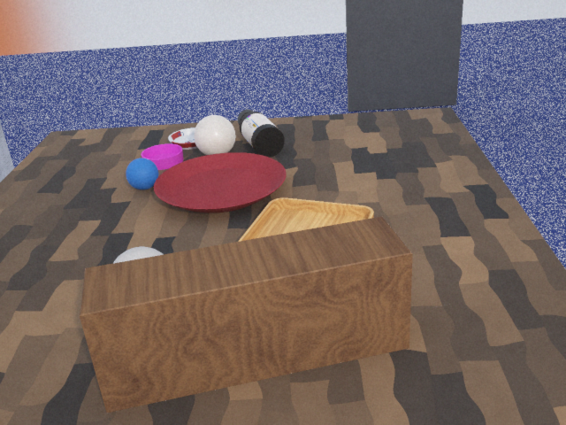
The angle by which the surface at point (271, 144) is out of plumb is 0°.
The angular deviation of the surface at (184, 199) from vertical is 90°.
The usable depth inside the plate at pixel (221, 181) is 1.4 cm.
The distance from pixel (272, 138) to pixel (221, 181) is 10.4 cm.
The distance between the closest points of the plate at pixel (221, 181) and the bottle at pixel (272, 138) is 1.9 cm.
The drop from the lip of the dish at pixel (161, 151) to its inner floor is 1.3 cm.
